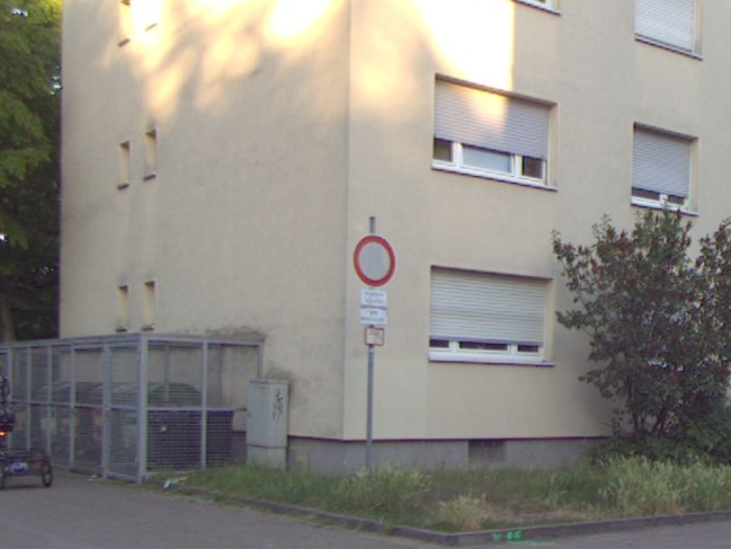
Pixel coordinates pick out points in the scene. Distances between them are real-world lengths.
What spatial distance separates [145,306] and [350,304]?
7420 millimetres

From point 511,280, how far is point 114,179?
9.64 meters

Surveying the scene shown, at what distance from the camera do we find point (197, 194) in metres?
20.4

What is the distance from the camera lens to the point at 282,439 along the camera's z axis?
16978 mm

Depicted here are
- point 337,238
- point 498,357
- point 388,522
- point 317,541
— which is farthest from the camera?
point 498,357

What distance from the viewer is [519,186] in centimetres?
1778

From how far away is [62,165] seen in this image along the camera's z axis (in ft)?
87.2

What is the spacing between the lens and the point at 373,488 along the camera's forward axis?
1255 centimetres

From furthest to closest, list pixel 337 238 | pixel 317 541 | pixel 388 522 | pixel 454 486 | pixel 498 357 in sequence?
pixel 498 357 > pixel 337 238 > pixel 454 486 > pixel 388 522 > pixel 317 541

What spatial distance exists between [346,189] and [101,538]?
6.85 meters

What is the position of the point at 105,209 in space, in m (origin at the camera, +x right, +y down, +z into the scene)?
(-5.27, -1.24, 24.16)

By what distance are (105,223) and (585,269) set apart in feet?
36.5

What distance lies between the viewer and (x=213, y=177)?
19833 mm

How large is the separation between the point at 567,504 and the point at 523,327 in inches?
206

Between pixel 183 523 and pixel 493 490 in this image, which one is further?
pixel 493 490

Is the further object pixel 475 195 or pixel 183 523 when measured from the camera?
pixel 475 195

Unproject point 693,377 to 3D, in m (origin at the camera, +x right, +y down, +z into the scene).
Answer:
(4.94, 1.45, 16.37)

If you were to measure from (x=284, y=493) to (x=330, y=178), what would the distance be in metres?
4.92

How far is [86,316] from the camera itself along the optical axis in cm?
2491

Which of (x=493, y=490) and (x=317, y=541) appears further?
(x=493, y=490)

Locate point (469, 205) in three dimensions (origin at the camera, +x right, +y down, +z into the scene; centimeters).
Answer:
(160, -100, 1718)

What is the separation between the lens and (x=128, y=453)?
17264mm

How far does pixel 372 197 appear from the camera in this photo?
1629cm
